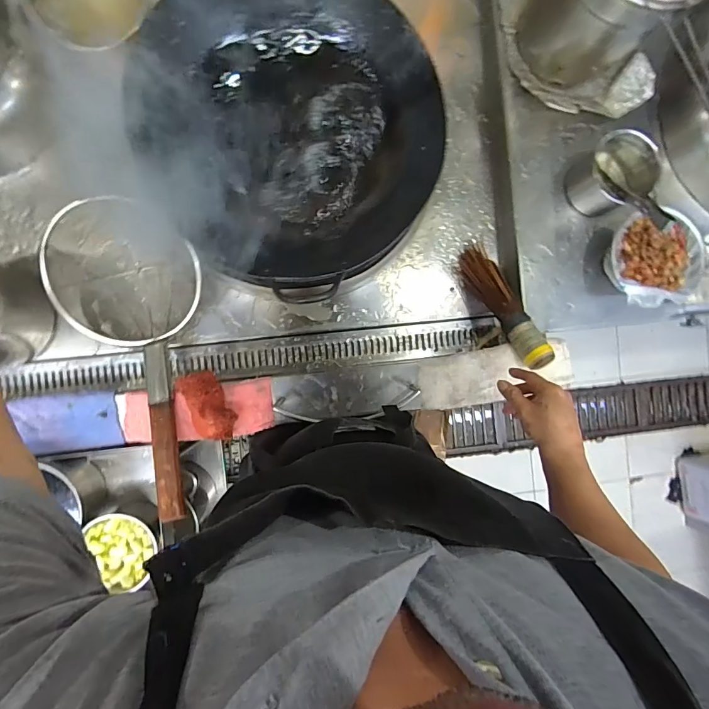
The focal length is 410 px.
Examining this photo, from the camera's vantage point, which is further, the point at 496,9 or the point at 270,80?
the point at 496,9

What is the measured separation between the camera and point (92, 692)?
0.169m

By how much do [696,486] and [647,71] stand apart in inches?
63.75

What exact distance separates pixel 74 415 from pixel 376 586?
0.666 m

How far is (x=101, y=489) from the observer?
2.304ft

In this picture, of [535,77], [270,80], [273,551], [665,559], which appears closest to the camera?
[273,551]

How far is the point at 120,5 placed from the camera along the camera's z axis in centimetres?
65.1

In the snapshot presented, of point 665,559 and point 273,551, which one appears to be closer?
point 273,551

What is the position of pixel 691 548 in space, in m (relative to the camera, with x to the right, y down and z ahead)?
(1.396, 0.803, 1.680)

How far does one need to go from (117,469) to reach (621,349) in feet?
5.758

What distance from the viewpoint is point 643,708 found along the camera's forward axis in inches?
6.73

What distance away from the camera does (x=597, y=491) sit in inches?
19.08

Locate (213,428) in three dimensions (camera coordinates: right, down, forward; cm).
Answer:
(-22.0, 11.6, 63.2)

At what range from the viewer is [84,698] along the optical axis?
0.547 feet

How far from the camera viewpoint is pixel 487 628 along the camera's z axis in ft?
0.636

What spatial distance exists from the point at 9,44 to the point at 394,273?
2.303 feet

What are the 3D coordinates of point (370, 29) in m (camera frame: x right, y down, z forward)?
(0.024, -0.492, 0.613)

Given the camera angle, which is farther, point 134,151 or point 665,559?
point 665,559

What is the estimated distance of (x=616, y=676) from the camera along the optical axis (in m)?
0.180

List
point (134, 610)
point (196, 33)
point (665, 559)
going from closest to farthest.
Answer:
1. point (134, 610)
2. point (196, 33)
3. point (665, 559)

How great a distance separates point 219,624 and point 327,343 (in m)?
0.599

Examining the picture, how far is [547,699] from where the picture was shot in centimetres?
16.4

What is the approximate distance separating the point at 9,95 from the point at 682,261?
114.0 cm
